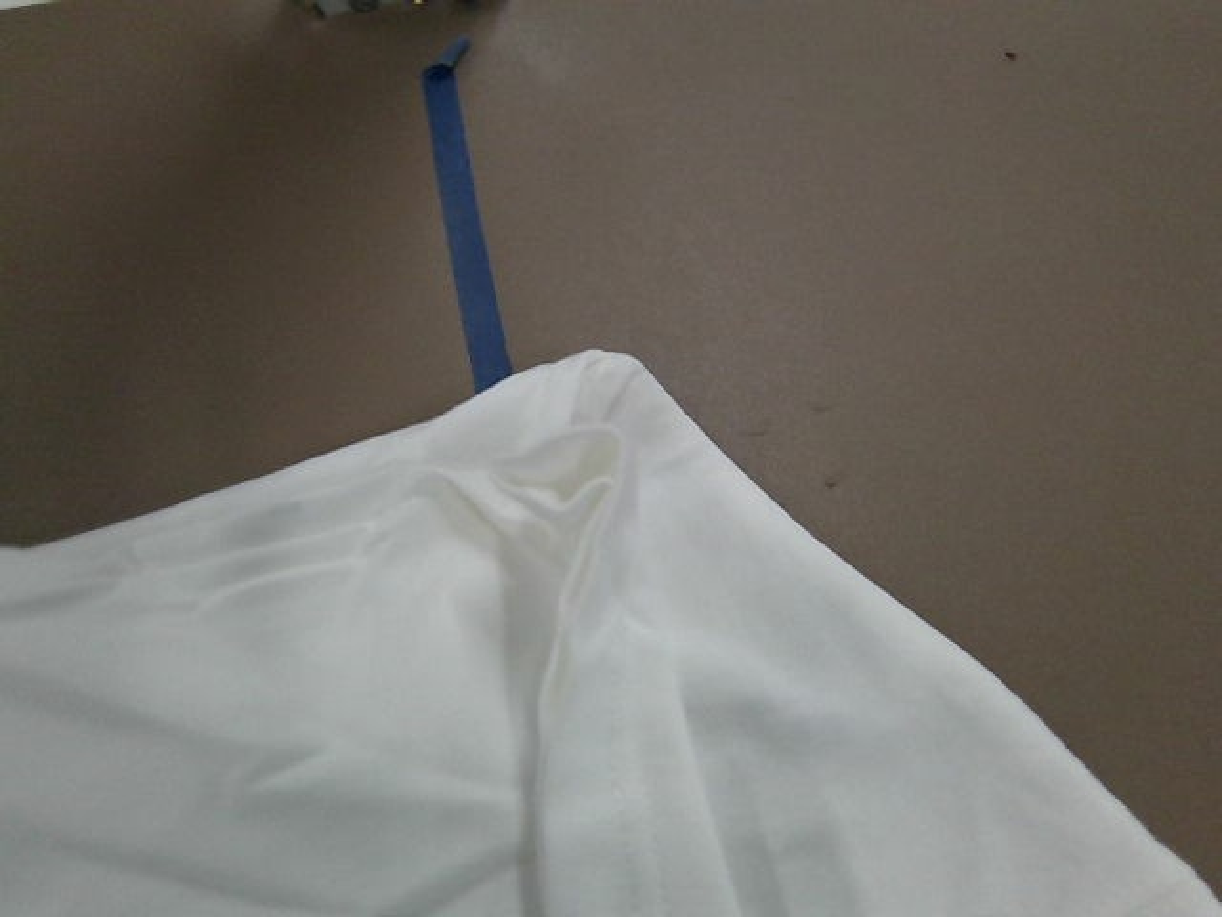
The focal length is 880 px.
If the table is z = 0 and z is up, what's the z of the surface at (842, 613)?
about 0.0 cm
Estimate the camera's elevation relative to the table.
about 18.8 cm
